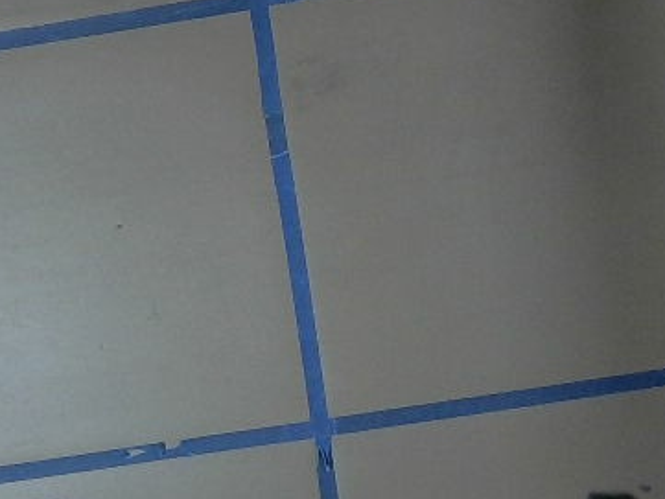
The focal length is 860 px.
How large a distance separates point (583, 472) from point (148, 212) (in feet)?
0.93

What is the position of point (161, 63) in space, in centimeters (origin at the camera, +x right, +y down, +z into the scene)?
(-9.2, -10.0, 45.2)

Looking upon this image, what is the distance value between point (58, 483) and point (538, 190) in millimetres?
315

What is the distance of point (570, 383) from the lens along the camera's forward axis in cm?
49.5

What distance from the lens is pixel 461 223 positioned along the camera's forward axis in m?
0.48

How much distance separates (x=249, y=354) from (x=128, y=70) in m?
0.17

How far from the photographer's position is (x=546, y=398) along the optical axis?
1.626 ft

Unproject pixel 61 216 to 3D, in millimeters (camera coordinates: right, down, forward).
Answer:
(-149, -18, 460)

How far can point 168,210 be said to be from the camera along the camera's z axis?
0.46m

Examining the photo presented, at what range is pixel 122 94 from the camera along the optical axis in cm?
45.3

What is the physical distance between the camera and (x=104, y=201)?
46.0 cm

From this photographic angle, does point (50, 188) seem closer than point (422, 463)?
Yes

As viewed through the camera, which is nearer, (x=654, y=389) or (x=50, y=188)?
(x=50, y=188)

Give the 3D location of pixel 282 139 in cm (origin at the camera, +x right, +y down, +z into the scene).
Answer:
(-2.7, -6.0, 46.3)

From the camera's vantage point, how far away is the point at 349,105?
0.46m

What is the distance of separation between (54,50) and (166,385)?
19.5 cm

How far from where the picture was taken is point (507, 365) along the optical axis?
491 mm

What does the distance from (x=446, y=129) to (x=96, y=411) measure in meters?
0.25

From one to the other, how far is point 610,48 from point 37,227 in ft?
1.07

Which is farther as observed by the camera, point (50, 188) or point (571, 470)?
point (571, 470)

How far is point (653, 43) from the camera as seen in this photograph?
471 mm
